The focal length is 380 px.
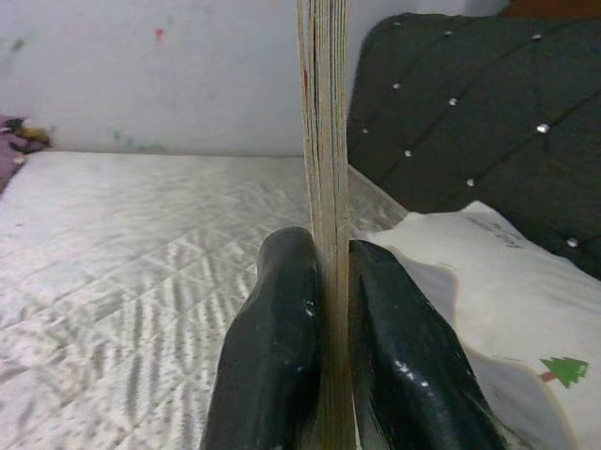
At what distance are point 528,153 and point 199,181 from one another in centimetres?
88.4

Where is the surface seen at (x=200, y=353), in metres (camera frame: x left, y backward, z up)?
(0.163, -0.588, -0.201)

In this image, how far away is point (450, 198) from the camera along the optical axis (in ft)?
3.394

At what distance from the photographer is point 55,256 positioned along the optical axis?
75.4cm

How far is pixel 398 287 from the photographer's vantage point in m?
0.072

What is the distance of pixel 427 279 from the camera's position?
700 mm

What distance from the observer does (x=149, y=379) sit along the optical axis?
53.7 cm

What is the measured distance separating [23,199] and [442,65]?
44.75 inches

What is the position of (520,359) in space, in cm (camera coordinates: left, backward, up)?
(-30.1, -53.3, -19.0)

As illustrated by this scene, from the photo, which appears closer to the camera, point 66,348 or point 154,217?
point 66,348

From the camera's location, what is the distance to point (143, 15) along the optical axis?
1160 mm

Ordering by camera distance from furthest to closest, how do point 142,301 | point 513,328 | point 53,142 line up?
point 53,142 > point 142,301 > point 513,328

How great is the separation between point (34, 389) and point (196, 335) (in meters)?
0.220

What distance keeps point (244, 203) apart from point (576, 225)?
780mm

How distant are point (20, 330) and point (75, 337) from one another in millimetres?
85

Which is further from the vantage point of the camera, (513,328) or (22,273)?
(22,273)

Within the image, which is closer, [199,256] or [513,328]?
[513,328]

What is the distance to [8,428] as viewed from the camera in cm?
45.3

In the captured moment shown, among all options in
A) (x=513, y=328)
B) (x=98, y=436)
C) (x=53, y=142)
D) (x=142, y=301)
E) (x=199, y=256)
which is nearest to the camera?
(x=98, y=436)

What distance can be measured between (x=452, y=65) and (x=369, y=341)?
1111 mm

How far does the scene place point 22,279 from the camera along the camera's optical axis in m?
0.680

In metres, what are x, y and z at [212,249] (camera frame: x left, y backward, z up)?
(0.208, -0.852, -0.057)

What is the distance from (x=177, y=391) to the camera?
20.66 inches
